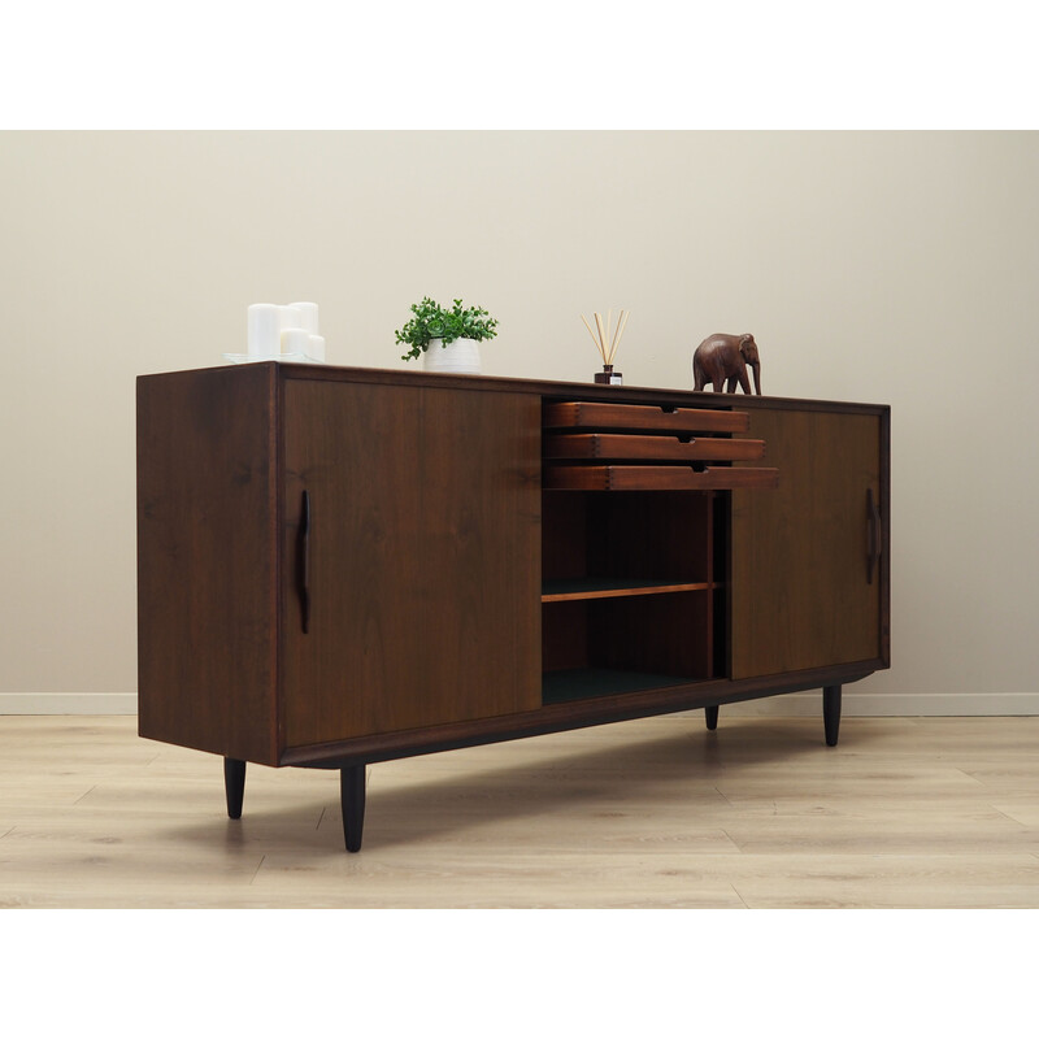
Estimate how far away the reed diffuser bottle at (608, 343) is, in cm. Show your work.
Opposite edges: (610, 310), (603, 384)
Actual size: about 17.4 cm
Size in pixels = sqrt((610 - 603)^2 + (384 - 310)^2) = 74 px
Focal length: about 1180 px
Depth = focal length * actual size / size in pixels = 1180 * 17.4 / 74 = 277.5 cm
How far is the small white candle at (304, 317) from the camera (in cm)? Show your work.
Opposite edges: (310, 301), (310, 334)
Actual size: about 6.1 cm
Size in pixels = 334 - 301 = 33 px
Depth = focal length * actual size / size in pixels = 1180 * 6.1 / 33 = 218.1 cm
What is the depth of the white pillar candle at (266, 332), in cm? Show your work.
Opposite edges: (263, 303), (263, 361)
Actual size: about 10.5 cm
Size in pixels = 361 - 303 = 58 px
Depth = focal length * actual size / size in pixels = 1180 * 10.5 / 58 = 213.6 cm
